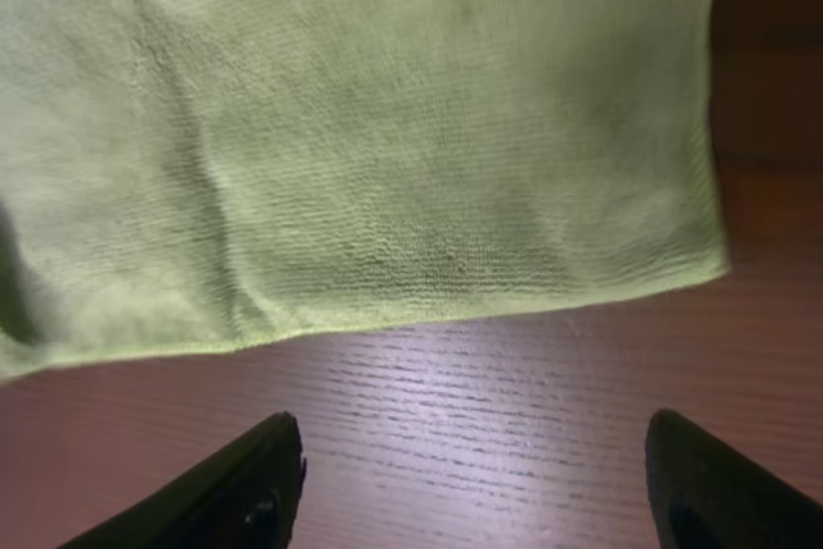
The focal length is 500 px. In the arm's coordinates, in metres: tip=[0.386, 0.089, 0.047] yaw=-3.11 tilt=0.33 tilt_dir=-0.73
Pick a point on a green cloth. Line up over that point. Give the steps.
Green cloth: at (285, 168)
Where the gripper would land: (513, 349)
Offset right in the image ≈ -0.073 m
Offset up in the image ≈ 0.053 m
Image right, in the arm's axes = (cos(yaw), sin(yaw)) = (cos(-3.11), sin(-3.11)) = (-1.000, -0.032)
Image up, in the arm's axes = (-sin(yaw), cos(yaw)) = (0.032, -1.000)
Move = offset right * image right + offset up * image up = -0.073 * (-1.000, -0.032) + 0.053 * (0.032, -1.000) = (0.075, -0.051) m
Goal = tip + move = (0.386, 0.089) + (0.075, -0.051) = (0.461, 0.038) m
Length of the move = sqrt(0.075^2 + (-0.051)^2) = 0.091 m
Lined up already (within 0.02 m)? 0.091 >= 0.02, so no
